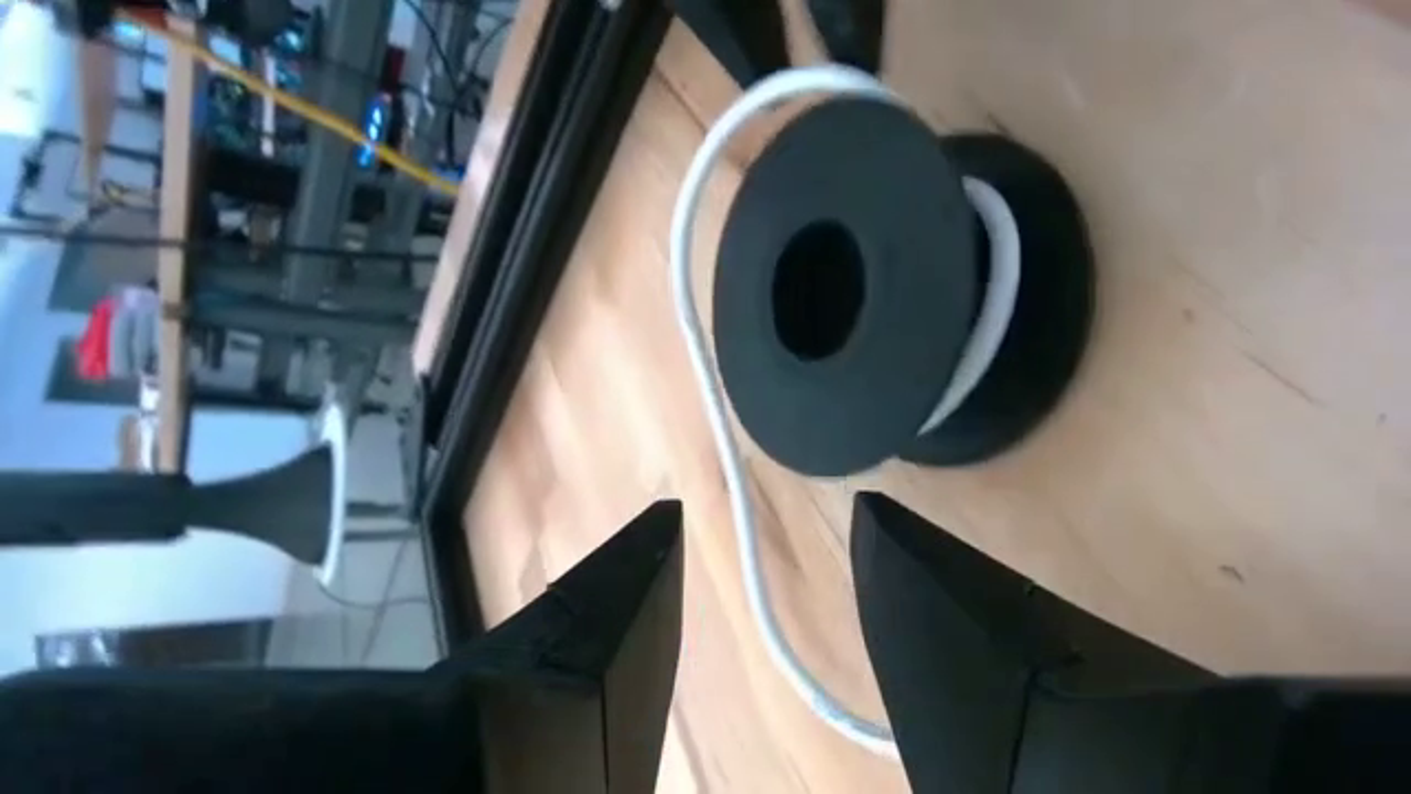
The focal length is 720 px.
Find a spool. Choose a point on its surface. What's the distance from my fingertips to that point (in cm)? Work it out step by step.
Where the fingertips would meet: pixel (777, 529), depth: about 11.0 cm
Spool: pixel (849, 279), depth: about 13.2 cm
Ahead = object depth - fingertip depth = 13.2 - 11.0 = 2.2 cm
Right of the fingertips: about 1.6 cm
Down from the fingertips: about -4.2 cm
Straight-line distance = sqrt(ahead^2 + right^2 + down^2) = sqrt(2.2^2 + 1.6^2 + (-4.2)^2) = 5.0 cm
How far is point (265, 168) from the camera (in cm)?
196.9
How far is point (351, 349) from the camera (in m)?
2.920
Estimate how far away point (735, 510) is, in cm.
19.7
